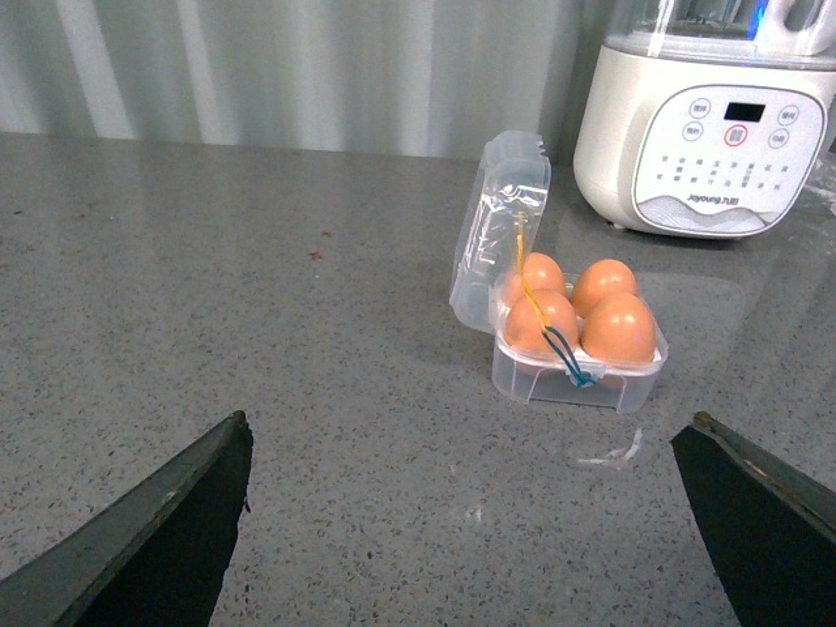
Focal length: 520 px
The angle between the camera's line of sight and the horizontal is 32°.
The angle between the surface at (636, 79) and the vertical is 5°.
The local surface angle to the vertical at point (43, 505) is 90°.
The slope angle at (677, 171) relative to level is 88°.
